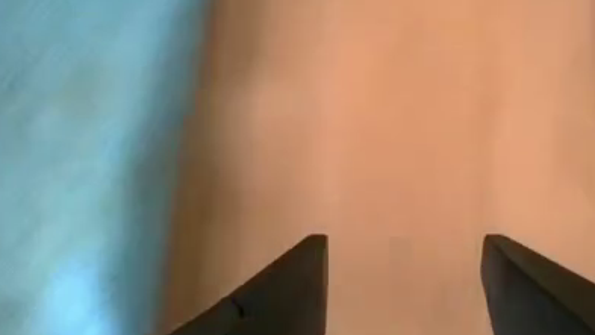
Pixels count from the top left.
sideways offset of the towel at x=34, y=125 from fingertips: 9 cm left
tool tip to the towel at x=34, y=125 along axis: 2 cm
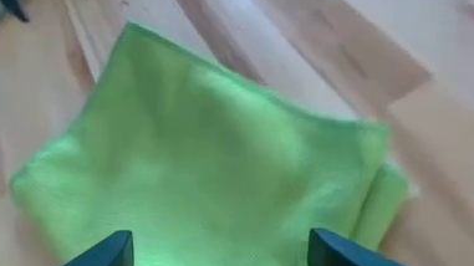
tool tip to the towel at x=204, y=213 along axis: 11 cm
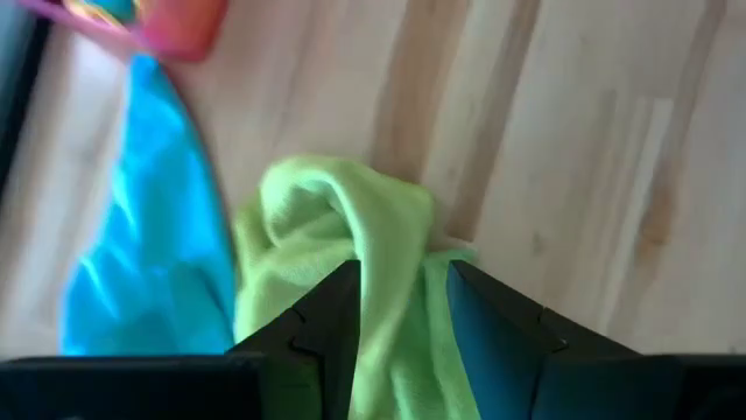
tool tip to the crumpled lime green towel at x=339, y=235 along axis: 12 cm
